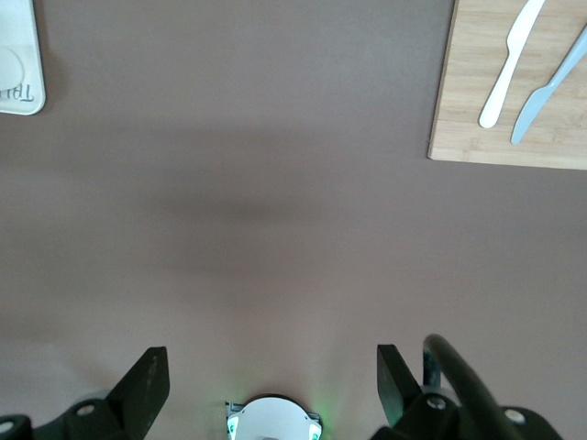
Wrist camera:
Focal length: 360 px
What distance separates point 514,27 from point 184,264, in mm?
586 mm.

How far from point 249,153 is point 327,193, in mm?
132 mm.

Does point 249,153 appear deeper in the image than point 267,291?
No.

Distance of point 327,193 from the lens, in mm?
545 mm.

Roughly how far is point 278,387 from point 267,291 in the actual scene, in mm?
213 mm.

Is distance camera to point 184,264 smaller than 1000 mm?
Yes.

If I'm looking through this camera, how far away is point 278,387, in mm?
683 mm.

